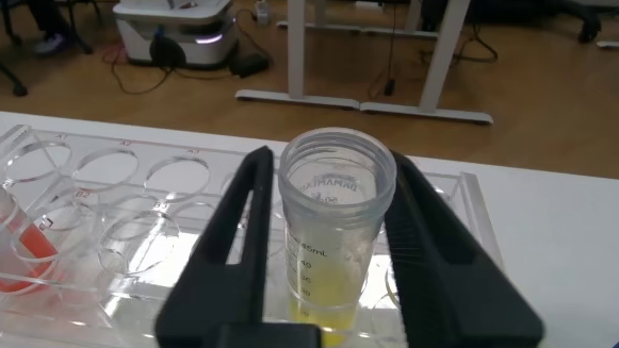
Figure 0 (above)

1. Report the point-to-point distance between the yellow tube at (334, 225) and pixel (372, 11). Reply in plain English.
Somewhere around 9.5 feet.
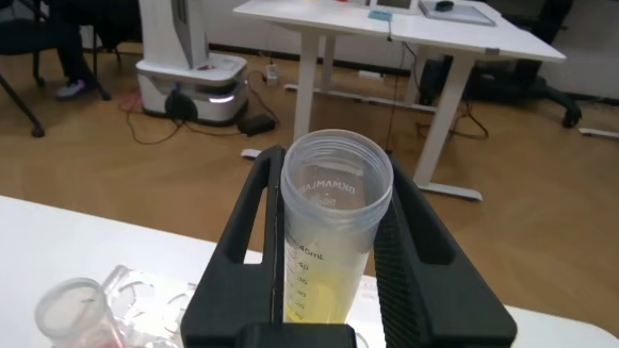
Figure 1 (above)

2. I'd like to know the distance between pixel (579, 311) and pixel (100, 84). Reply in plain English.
Close to 8.6 feet.
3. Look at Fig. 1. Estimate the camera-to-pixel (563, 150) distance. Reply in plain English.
Estimated at 7.1 feet.
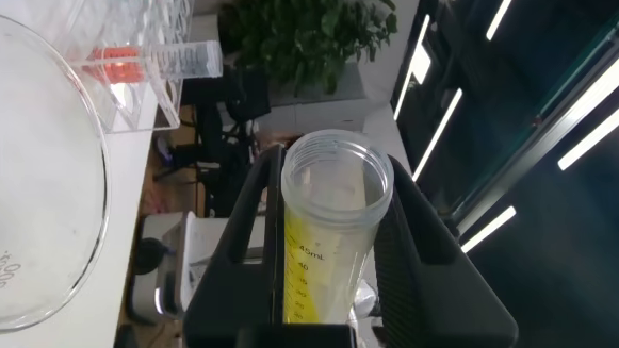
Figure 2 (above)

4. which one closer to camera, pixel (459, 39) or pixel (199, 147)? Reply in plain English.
Pixel (199, 147) sits closer.
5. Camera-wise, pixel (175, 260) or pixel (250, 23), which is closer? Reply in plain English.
Closer: pixel (175, 260)
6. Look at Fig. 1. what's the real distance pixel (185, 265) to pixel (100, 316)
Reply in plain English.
0.5 feet or so.
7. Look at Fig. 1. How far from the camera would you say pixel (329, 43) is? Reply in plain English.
Estimated at 7.5 feet.
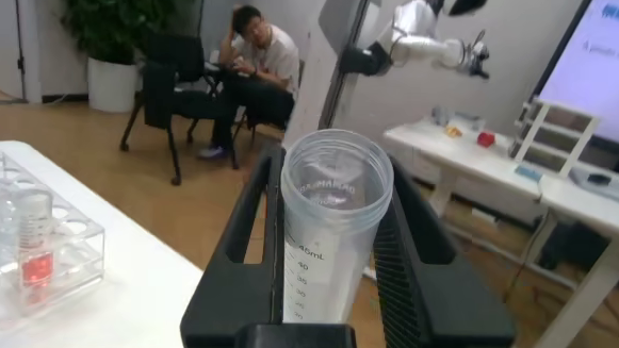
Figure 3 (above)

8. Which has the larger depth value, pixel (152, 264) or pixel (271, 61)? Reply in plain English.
I think pixel (271, 61).
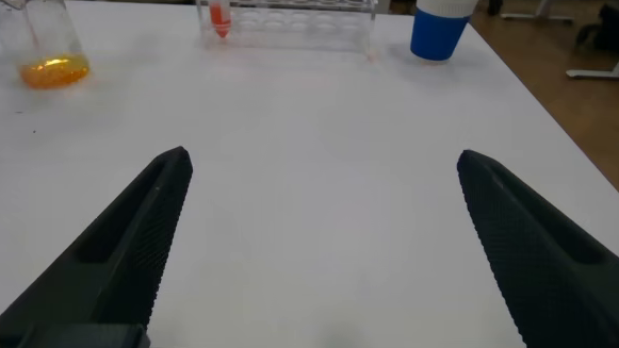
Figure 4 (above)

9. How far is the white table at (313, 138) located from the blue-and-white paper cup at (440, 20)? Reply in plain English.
Close to 0.8 feet.
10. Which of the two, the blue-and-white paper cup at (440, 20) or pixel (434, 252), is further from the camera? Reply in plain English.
The blue-and-white paper cup at (440, 20).
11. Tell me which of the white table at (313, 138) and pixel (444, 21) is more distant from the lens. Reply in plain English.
Pixel (444, 21), it's more distant.
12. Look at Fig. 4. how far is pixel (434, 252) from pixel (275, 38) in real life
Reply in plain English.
About 1.3 feet, straight-line.
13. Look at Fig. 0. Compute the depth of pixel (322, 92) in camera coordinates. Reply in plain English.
It's 5.8 feet away.
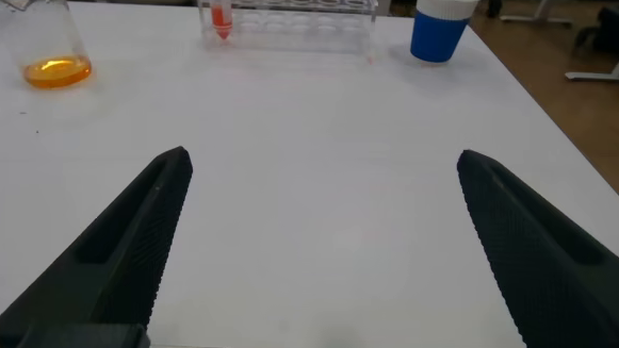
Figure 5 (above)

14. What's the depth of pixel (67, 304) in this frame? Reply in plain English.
About 0.2 feet.
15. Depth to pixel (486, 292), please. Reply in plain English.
Depth: 0.8 feet.
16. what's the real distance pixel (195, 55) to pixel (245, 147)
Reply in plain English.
I get 0.7 feet.
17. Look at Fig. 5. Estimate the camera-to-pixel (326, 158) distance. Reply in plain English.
That's 1.1 feet.
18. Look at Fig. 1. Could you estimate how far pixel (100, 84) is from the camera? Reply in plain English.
Maybe 6.9 feet.
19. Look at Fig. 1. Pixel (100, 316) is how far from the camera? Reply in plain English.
0.6 feet from the camera.
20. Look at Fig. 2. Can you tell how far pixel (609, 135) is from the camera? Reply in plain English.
It's about 9.5 feet away.
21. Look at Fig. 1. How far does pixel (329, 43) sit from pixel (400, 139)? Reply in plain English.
roughly 2.7 feet
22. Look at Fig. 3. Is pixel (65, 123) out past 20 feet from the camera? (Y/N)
N
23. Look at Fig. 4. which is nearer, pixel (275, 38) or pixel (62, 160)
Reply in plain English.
Going with pixel (62, 160).
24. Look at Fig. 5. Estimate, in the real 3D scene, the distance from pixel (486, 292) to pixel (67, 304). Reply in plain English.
It's about 0.8 feet.
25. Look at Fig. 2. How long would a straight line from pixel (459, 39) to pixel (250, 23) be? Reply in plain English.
9.3 feet
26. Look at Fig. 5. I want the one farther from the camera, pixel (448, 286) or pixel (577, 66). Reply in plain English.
Pixel (577, 66) is further.
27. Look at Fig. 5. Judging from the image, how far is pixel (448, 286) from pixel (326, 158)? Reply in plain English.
Roughly 0.5 feet.
